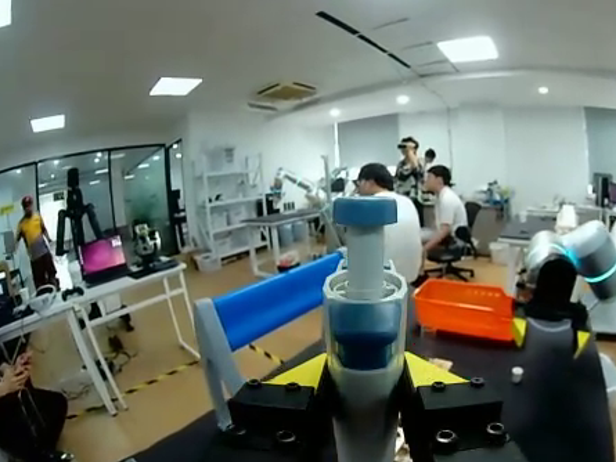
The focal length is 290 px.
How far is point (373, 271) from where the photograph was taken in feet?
0.255

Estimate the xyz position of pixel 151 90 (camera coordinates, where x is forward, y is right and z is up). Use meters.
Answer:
(3.091, -2.092, 1.787)

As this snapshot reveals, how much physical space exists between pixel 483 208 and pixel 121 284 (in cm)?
405.1

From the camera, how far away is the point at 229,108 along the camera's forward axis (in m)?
4.758

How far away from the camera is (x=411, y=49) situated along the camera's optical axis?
265.3cm

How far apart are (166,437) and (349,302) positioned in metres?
0.549

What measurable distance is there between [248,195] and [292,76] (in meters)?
2.333

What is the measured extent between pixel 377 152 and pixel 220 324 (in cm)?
597.2

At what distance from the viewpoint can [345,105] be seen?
16.085ft

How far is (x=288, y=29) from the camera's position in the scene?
2.292m

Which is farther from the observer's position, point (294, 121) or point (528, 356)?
point (294, 121)

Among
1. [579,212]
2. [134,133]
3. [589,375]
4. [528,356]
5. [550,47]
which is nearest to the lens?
[589,375]

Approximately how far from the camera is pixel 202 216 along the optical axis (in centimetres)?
468.0

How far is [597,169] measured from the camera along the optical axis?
3035 mm

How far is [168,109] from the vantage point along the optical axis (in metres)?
4.171

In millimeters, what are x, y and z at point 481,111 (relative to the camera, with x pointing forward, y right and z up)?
(4160, 2891, 2160)

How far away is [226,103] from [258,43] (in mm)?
2090

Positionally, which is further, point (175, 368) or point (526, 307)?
point (175, 368)

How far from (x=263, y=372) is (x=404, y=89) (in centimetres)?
407.6

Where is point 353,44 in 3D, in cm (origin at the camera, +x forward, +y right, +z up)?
(266.0, 39.1, 199.4)

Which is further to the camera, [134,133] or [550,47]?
[134,133]

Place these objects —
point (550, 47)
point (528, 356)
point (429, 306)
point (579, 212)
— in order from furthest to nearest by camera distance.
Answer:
point (579, 212) → point (550, 47) → point (429, 306) → point (528, 356)

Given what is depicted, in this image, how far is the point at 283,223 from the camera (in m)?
3.361
